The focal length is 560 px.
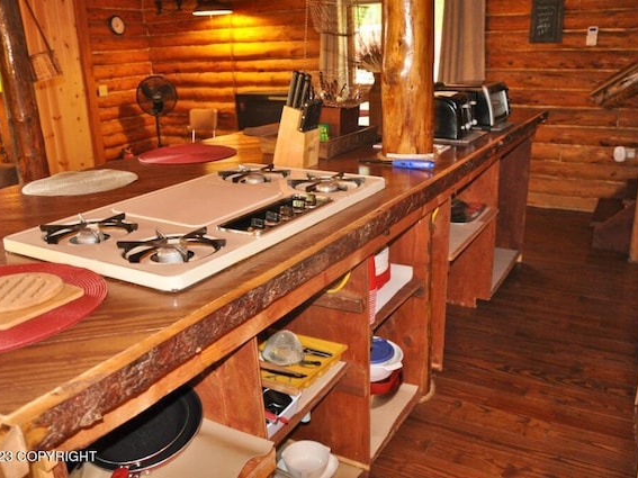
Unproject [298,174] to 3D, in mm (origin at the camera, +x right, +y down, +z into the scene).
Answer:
(-64, -204, 1795)

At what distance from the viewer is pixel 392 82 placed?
6.94 ft

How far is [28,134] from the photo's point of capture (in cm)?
339

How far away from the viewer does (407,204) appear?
5.48ft

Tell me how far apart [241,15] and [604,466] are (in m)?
5.64

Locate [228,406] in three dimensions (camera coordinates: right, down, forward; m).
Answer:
(-0.21, 0.38, 1.29)

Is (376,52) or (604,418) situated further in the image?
(376,52)

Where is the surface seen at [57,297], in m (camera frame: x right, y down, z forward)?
(-0.43, 0.10, 0.95)

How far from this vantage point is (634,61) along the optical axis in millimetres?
4496

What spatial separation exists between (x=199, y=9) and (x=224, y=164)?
432 cm

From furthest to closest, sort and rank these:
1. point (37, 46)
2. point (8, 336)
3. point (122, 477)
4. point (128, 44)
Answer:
point (128, 44), point (37, 46), point (122, 477), point (8, 336)

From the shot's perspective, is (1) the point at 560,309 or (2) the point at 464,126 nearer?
(2) the point at 464,126

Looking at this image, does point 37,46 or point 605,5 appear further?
point 37,46

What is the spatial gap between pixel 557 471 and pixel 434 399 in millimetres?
552

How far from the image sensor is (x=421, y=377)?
7.39ft

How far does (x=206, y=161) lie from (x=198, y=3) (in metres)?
4.55

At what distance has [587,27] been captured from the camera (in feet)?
15.0

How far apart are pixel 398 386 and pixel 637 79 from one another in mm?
3544

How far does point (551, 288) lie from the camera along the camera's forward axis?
3.36 metres

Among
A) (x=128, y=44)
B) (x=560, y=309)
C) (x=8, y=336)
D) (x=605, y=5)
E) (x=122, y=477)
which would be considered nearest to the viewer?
(x=8, y=336)

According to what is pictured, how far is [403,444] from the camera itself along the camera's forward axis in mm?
2098

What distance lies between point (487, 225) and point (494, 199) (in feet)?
0.57

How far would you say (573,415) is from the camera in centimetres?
223
